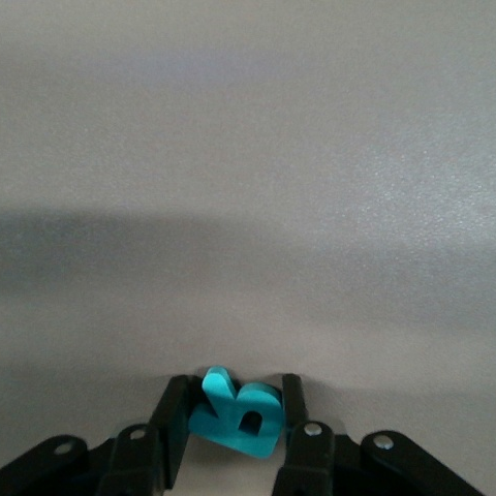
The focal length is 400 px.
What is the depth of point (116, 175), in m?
0.15
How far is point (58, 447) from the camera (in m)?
0.11
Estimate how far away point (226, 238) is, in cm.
15.5
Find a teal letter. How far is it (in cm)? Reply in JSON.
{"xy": [231, 414], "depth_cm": 14.9}
